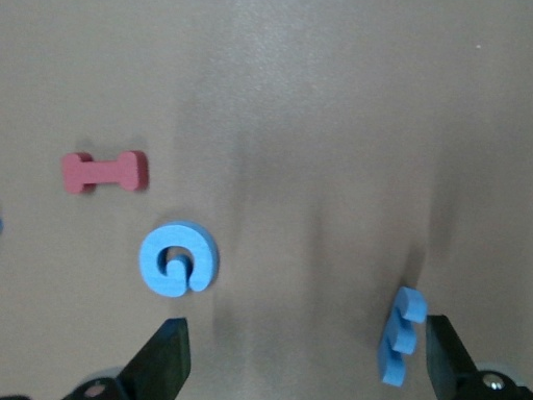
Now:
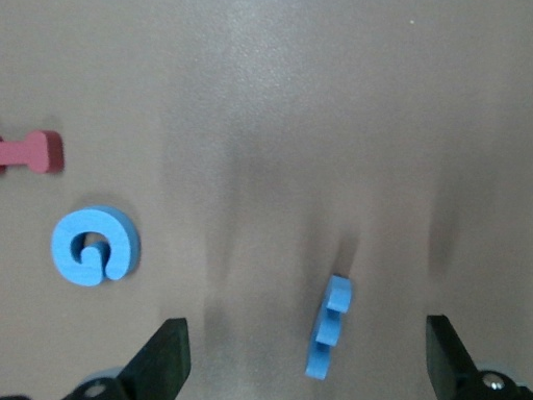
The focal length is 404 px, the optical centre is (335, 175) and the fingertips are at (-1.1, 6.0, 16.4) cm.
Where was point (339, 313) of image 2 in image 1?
[412, 323]
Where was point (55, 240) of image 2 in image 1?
[143, 253]
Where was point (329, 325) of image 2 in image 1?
[406, 334]
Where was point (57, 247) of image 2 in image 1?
[145, 260]
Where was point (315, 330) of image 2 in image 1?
[388, 339]
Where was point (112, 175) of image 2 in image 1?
[194, 192]
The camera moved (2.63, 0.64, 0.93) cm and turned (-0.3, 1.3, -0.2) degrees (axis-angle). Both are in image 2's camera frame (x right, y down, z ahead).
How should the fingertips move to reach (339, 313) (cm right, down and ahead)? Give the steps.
Match in image 1: (412, 323)
Lens distortion: small
With the camera's turn undone = (412, 323) rotated by (0.3, -1.3, 0.2) degrees = (402, 320)
Parallax in x = 402 - 339 = 63 px
Pixels from centre = 402 - 335 = 67 px
Depth = (focal length · move right - pixels from centre · move ahead) / parallax = (404 · 2.63 - 67 · 0.93) / 63 = (1062.52 - 62.31) / 63 = 1000.21 / 63 = 15.9 cm
Right of the camera = (x - centre x) · depth / focal length = (339 - 335) · 15.9 / 404 = 0.2 cm
Down from the camera = (y - centre y) · depth / focal length = (313 - 175) · 15.9 / 404 = 5.4 cm
Offset = (right, down, depth) - fingertips = (0.2, 5.4, 15.9) - (-1.1, 6.0, 16.4) = (1.3, -0.6, -0.5) cm
Between the fingers? yes
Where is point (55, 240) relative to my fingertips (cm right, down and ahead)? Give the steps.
Match in image 1: (143, 253)
Lens distortion: small
With the camera's turn undone = (143, 253) rotated by (0.3, -1.3, 0.2) degrees = (132, 251)
Parallax in x = 132 - 55 = 77 px
Pixels from centre = 132 - 335 = -203 px
Depth = (focal length · move right - pixels from centre · move ahead) / parallax = (404 · 2.63 - (-203) · 0.93) / 77 = (1062.52 - (-188.79)) / 77 = 1251.31 / 77 = 16.3 cm
Right of the camera ≈ -11.5 cm
Down from the camera ≈ 2.6 cm
Offset = (right, down, depth) - fingertips = (-11.5, 2.6, 16.3) - (-1.1, 6.0, 16.4) = (-10.4, -3.4, -0.1) cm
Between the fingers? no
